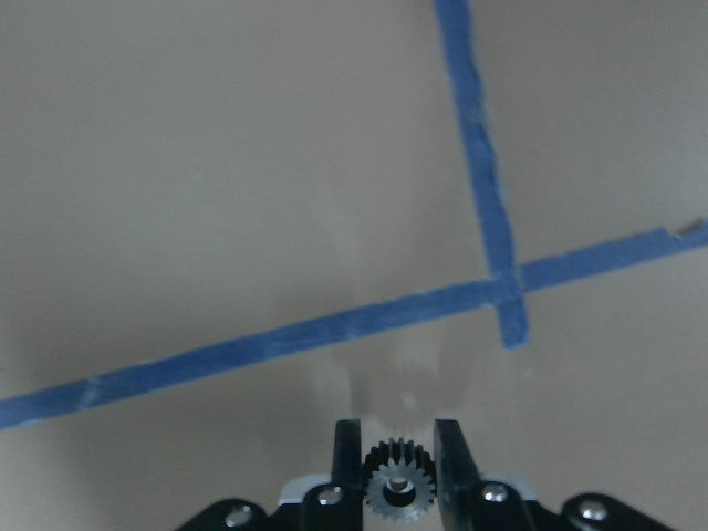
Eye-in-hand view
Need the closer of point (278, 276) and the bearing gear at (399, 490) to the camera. bearing gear at (399, 490)
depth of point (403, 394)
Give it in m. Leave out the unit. 0.175
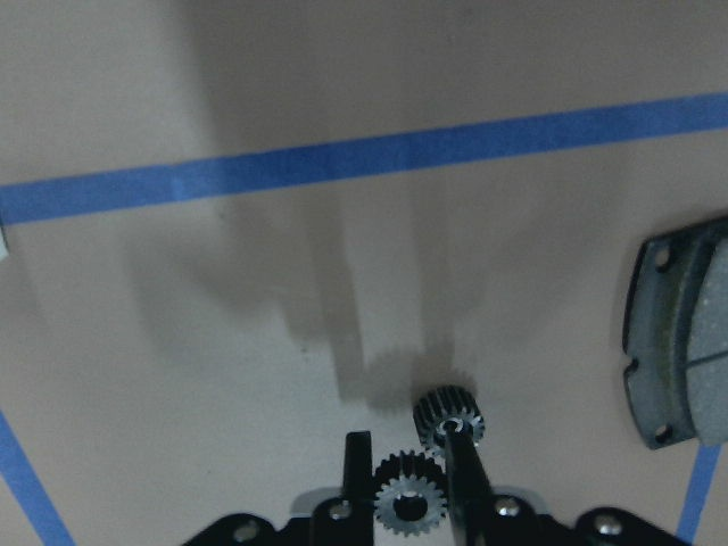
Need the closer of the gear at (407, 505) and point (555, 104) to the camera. gear at (407, 505)
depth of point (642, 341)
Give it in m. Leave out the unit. 0.170
